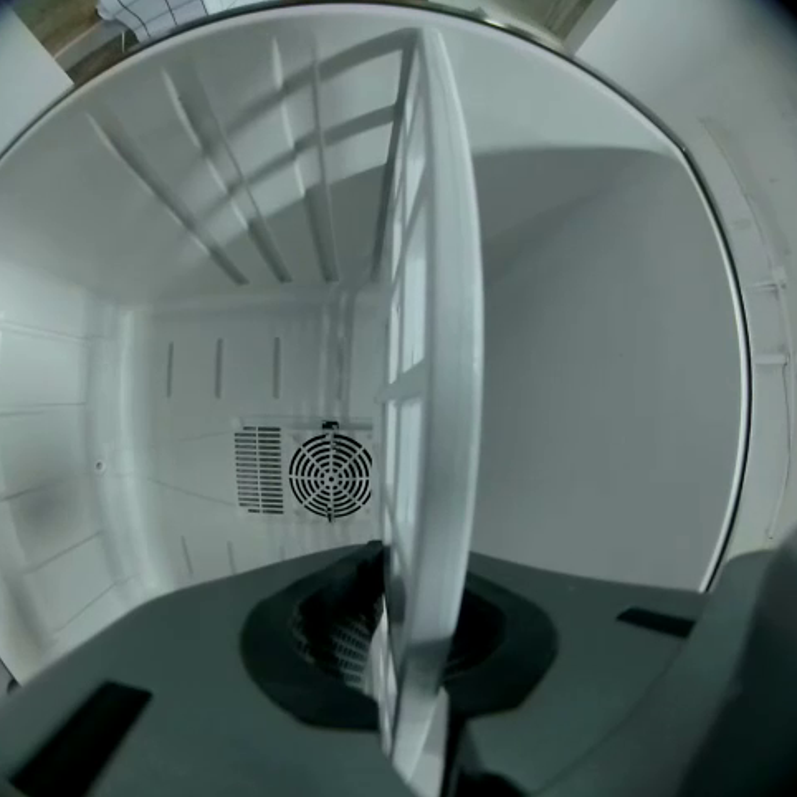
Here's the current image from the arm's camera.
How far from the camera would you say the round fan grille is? Roughly 22.4 cm from the viewpoint.
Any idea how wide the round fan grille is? That'd be about 8.3 cm.
